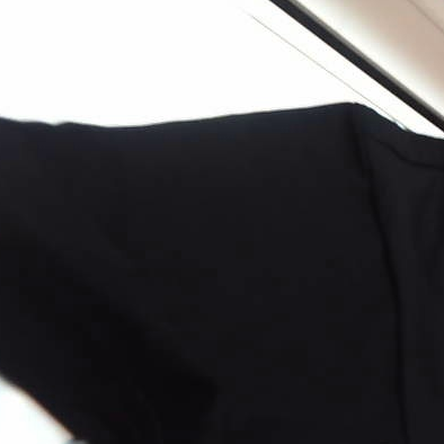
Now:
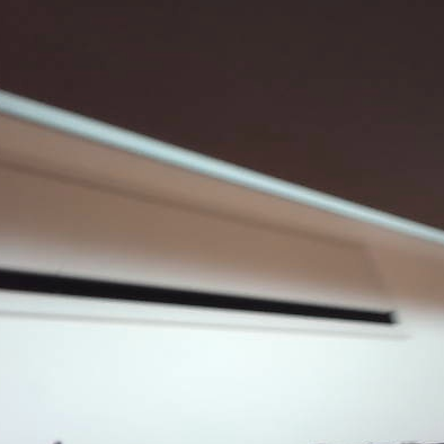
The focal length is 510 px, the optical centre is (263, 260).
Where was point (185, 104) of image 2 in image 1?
out of view
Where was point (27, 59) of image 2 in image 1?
out of view
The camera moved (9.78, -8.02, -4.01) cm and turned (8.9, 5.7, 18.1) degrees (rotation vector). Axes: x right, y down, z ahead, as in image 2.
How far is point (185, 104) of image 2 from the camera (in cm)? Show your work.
In image 1: out of view, so can't triangulate
Depth ≈ 38.0 cm
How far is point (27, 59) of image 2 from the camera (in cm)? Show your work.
In image 1: out of view, so can't triangulate
Depth ≈ 32.2 cm
